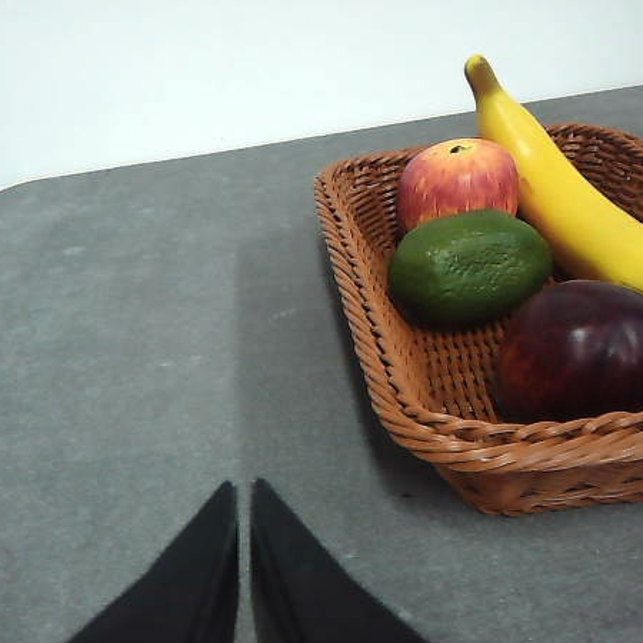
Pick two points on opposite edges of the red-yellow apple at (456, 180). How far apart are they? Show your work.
Actual span ~ 6.4 cm
Endpoints: (398, 189), (516, 172)
Span in pixels = sqrt((516 - 398)**2 + (189 - 172)**2) = 119 px
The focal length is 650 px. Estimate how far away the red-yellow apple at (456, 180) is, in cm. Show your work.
Depth = focal length * actual span / span in pixels = 650 * 6.4 / 119 = 35.0 cm
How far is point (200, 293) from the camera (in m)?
0.441
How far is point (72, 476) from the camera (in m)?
0.308
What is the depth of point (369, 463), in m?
0.286
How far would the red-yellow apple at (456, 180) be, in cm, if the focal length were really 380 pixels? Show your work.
Depth = focal length * actual span / span in pixels = 380 * 6.4 / 119 = 20.4 cm
